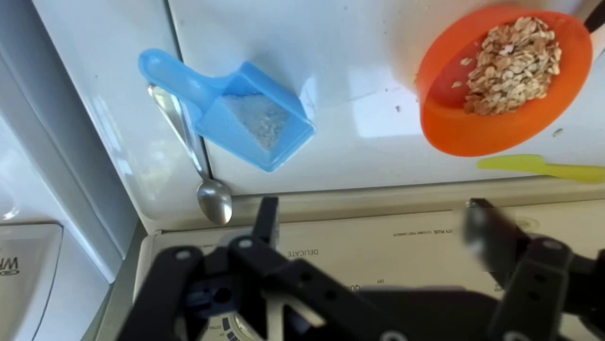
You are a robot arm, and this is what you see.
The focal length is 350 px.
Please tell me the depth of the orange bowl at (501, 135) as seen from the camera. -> 295 mm
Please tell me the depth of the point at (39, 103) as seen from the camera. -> 323 mm
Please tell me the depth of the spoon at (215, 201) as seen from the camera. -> 358 mm
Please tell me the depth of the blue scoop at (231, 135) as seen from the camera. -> 276 mm
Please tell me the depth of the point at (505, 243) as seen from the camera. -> 128 mm
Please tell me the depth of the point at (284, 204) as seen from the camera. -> 392 mm
